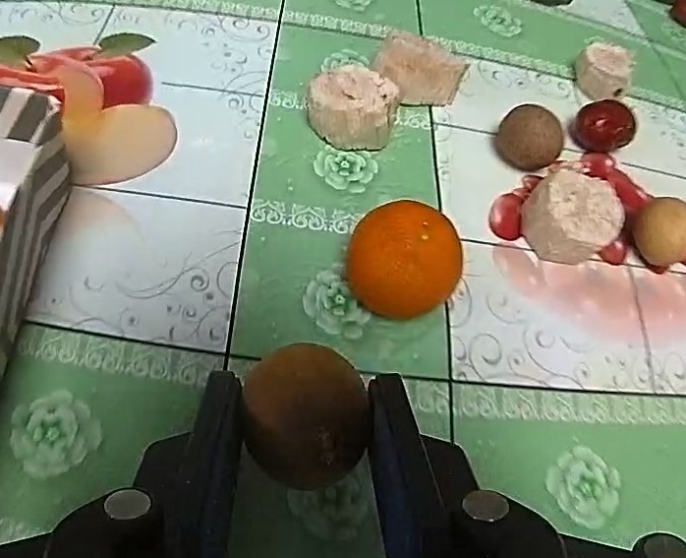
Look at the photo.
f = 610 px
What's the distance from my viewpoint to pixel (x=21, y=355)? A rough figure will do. ~137mm
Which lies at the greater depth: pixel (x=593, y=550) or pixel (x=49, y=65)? Pixel (x=49, y=65)
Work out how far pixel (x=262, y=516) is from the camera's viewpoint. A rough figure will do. ~129mm
